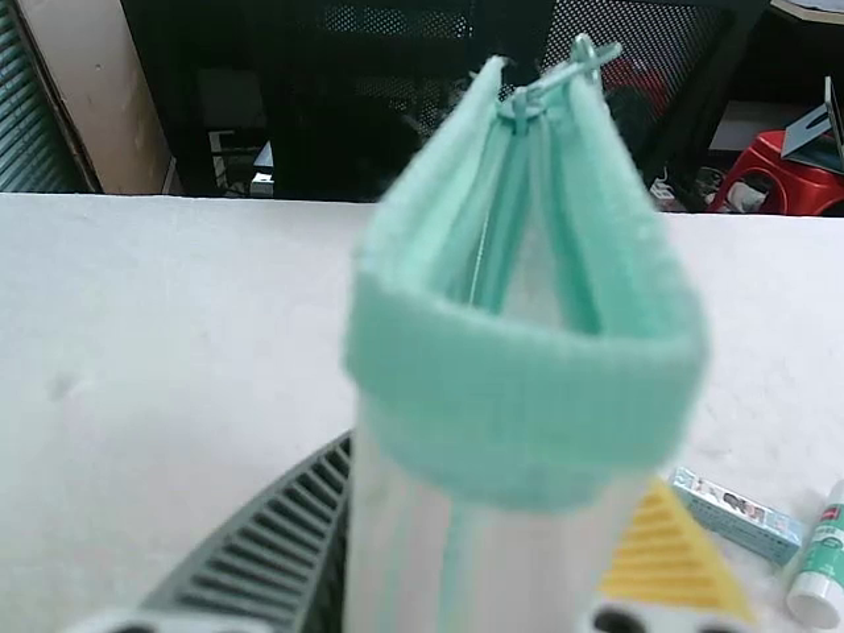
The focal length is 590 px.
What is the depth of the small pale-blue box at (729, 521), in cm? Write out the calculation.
Actual size ~ 1.9 cm
Edge pixels: (723, 535), (742, 498)
Size in the image = sqrt((742 - 723)**2 + (535 - 498)**2) = 42 px
Depth = focal length * actual size / size in the image = 590 * 1.9 / 42 = 26.7 cm
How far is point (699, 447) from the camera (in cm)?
31.7
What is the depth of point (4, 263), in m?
0.378
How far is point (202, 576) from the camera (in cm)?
8.0
